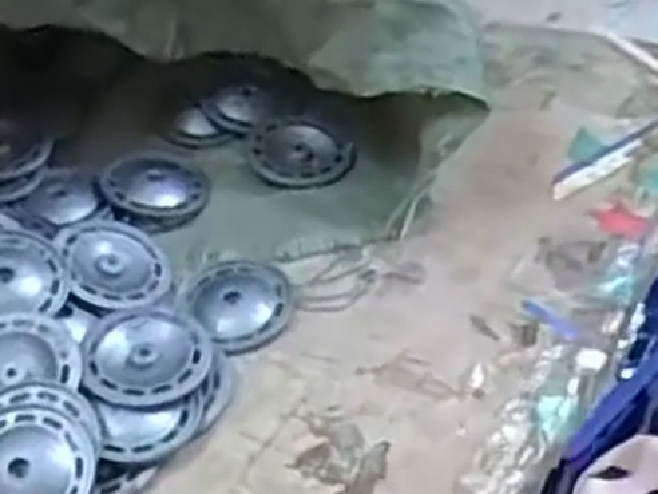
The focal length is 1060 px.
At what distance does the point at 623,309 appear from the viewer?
508 millimetres

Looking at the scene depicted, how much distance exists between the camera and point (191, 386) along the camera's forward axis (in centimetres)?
45.8

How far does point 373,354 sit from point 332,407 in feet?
0.12

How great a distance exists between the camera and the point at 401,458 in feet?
1.47

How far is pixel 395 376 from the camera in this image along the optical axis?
0.48m

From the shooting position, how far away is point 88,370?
18.04 inches

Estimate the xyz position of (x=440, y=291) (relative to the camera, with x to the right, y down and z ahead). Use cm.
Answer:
(5.4, 2.2, 52.0)

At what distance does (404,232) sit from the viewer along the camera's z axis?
549 mm

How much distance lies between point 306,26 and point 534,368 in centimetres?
21.5

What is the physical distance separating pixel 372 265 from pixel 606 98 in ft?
0.67

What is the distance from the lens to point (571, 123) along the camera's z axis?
0.62 metres

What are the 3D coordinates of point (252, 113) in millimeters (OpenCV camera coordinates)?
(-45, -78, 625)

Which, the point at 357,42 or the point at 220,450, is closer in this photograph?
the point at 220,450

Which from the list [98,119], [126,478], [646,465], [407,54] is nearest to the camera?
[646,465]

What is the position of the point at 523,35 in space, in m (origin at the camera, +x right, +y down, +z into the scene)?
(0.128, -0.139, 0.711)

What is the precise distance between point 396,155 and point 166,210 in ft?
0.44

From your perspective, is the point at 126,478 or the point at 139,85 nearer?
the point at 126,478

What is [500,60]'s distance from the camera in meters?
0.69

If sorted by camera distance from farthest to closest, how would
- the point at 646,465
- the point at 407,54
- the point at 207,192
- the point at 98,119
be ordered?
the point at 98,119, the point at 207,192, the point at 407,54, the point at 646,465

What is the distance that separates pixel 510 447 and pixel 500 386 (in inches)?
1.26

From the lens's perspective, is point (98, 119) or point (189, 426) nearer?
point (189, 426)

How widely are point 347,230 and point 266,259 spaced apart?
0.145 feet

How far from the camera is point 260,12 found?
1.866ft
